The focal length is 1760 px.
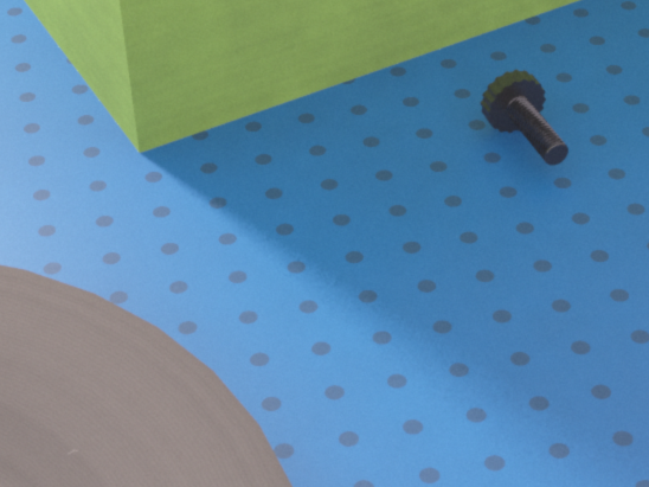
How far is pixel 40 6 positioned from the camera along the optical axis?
579mm

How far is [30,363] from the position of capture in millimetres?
448

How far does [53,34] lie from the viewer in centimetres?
57.6

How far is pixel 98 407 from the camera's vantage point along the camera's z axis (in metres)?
0.436

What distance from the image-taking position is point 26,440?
0.435 metres

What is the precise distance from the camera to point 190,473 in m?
0.416

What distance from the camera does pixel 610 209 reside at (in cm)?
50.4

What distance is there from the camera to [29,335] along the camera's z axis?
0.453 metres

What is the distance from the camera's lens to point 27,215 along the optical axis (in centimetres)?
51.2
